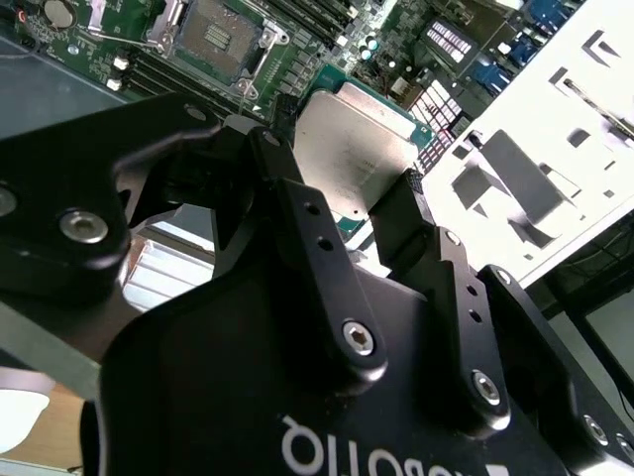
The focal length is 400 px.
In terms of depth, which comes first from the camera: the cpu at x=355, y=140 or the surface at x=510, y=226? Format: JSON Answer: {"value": "cpu at x=355, y=140"}
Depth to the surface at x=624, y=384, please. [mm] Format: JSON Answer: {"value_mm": 1266}
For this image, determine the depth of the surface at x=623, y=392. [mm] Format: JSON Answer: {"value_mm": 1257}
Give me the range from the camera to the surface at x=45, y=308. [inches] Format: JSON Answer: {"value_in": 2.4}
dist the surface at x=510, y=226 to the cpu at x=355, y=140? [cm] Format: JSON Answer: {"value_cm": 42.3}
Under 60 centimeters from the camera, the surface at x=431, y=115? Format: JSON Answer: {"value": true}
